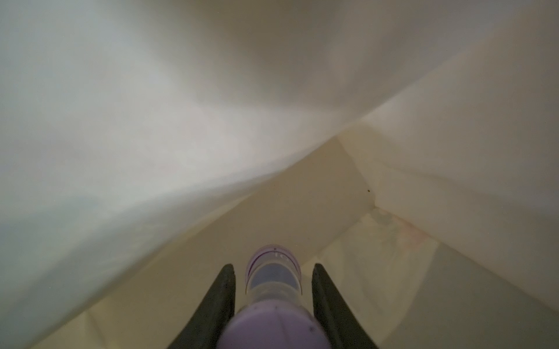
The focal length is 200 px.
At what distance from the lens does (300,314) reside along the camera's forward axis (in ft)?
0.200

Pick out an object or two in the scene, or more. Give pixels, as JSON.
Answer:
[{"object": "purple hourglass", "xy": [273, 281]}]

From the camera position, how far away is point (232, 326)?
2.41 inches

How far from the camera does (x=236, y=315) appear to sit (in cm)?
6.2

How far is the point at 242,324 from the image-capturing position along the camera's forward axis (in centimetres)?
6.0

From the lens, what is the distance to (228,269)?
8.3 centimetres

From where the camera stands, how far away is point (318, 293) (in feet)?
0.241

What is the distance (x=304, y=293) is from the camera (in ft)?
0.273

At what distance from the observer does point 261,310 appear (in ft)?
0.203
